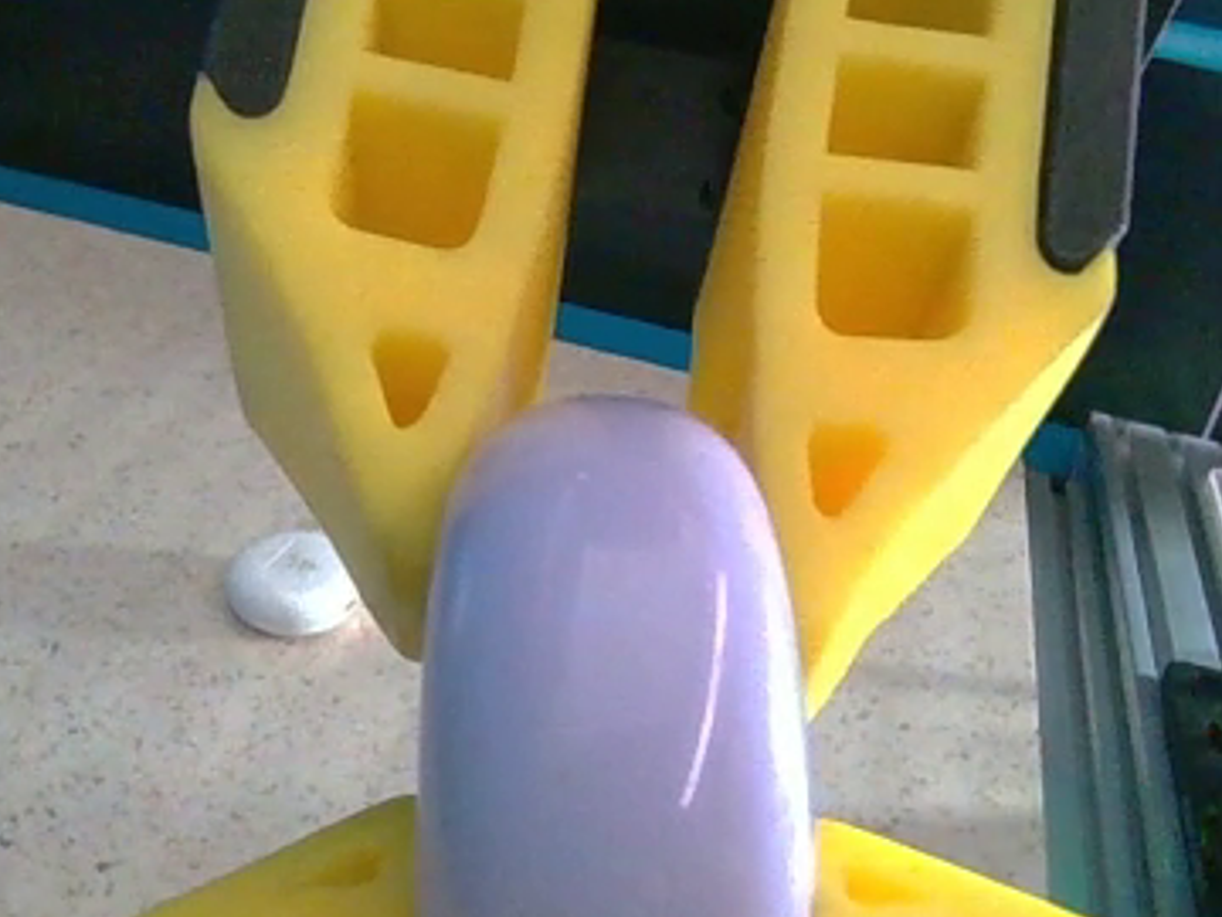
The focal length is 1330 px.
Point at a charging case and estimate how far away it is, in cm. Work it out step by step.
Location: (612, 684)
Endpoints: (419, 810), (809, 810)
Apparent size = 809 - 419 = 390 px
True size ~ 1.9 cm
Depth = focal length * true size / apparent size = 1330 * 1.9 / 390 = 6.5 cm
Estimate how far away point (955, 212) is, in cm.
9.1
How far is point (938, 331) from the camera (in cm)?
9.4
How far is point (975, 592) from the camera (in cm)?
57.9
